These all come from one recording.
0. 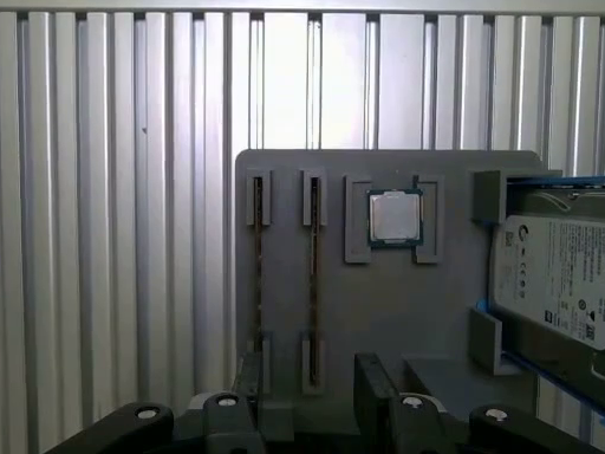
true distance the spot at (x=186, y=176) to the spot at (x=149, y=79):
7.0 cm
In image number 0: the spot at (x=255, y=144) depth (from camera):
31.5 cm
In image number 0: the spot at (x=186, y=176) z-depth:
31.5 cm
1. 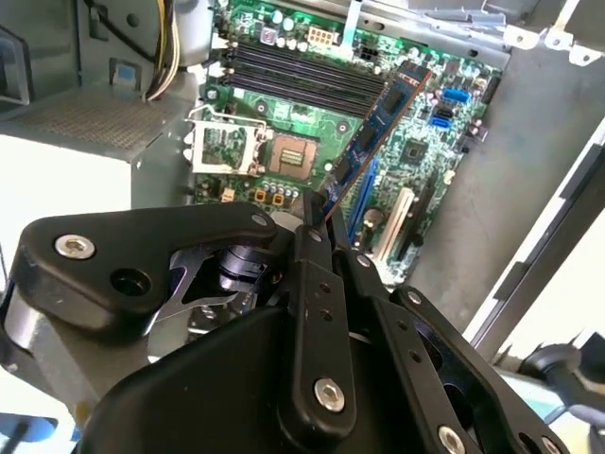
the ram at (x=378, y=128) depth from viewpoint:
13.8 cm
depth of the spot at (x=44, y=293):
6.4 cm
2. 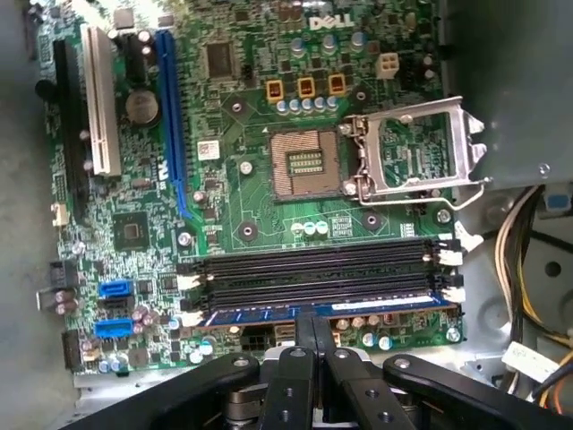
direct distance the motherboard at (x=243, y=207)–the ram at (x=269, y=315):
6.6 cm
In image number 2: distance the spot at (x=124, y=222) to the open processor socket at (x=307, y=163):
11.8 cm
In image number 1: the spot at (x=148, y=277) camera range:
7.1 cm
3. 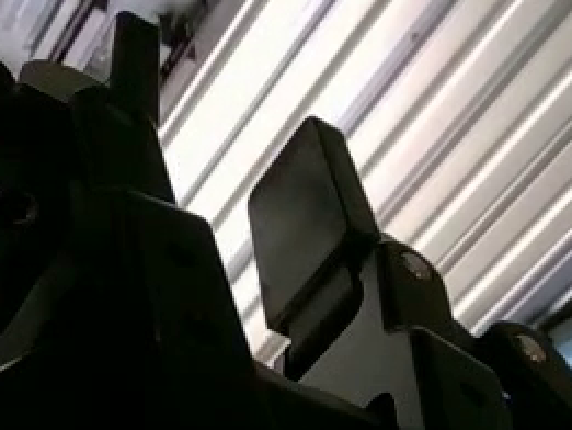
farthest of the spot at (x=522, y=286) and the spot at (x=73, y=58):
The spot at (x=522, y=286)
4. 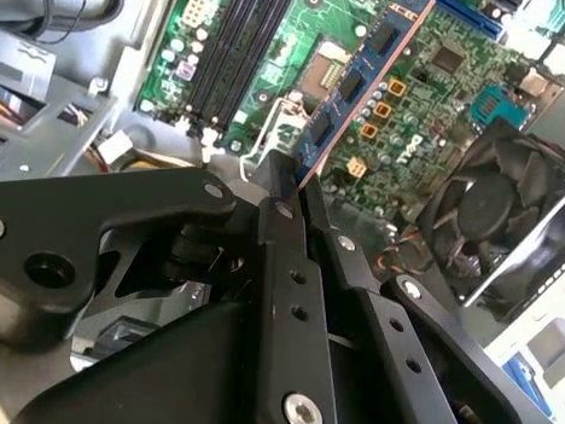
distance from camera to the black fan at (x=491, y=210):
28.4 cm
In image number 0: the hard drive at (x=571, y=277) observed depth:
23.7 cm
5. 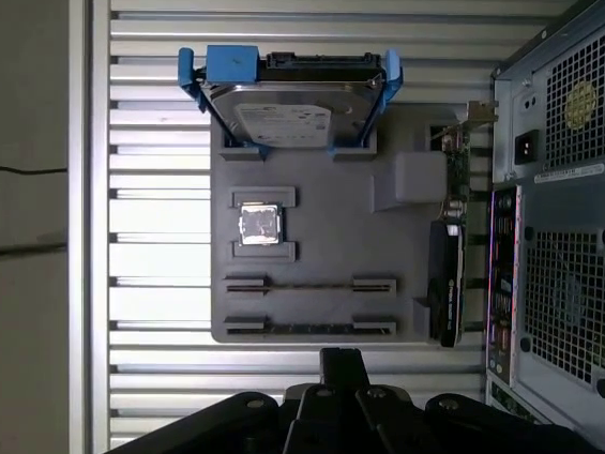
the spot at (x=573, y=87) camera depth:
28.0 cm
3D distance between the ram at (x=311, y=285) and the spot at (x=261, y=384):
10.0 cm
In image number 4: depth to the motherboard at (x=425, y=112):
35.9 cm
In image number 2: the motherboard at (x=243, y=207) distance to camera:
21.5 cm
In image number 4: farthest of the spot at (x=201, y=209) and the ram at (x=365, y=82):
The ram at (x=365, y=82)
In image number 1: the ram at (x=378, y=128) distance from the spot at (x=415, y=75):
2.1 cm
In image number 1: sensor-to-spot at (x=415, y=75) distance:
12.9 cm
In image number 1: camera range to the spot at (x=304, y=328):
7.5 cm
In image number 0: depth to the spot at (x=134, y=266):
31.7 cm
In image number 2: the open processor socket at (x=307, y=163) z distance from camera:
21.3 cm
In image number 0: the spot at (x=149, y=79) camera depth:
30.9 cm
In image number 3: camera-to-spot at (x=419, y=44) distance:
33.6 cm
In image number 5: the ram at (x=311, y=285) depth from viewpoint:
36.9 cm
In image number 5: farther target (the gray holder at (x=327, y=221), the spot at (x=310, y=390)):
The gray holder at (x=327, y=221)
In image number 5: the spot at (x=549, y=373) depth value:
27.3 cm
